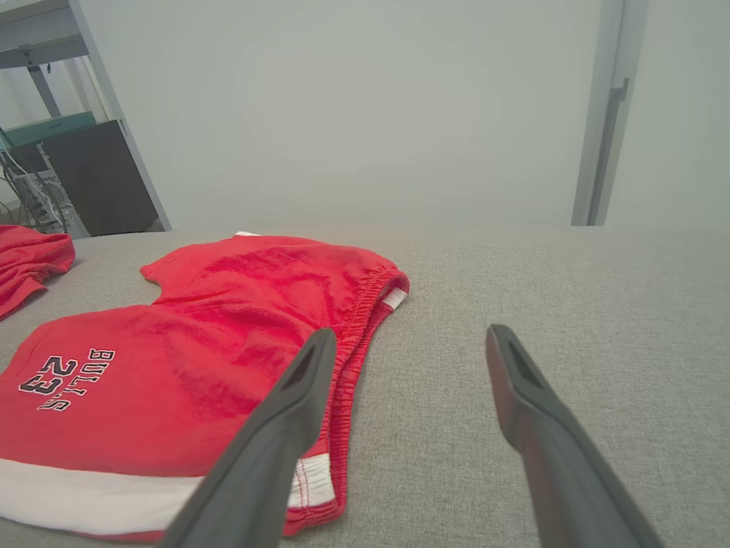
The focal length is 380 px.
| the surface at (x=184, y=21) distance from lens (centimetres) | 67.9 |
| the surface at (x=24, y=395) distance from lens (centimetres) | 29.3 |
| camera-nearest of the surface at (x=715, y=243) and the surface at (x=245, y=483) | surface at (x=245, y=483) |
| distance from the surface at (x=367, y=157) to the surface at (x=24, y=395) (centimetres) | 59.9 |
